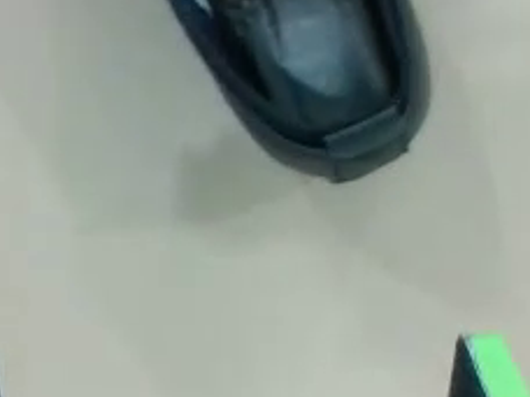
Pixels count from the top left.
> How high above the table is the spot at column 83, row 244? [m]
0.000 m
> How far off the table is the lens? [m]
0.352 m
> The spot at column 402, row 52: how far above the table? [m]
0.080 m
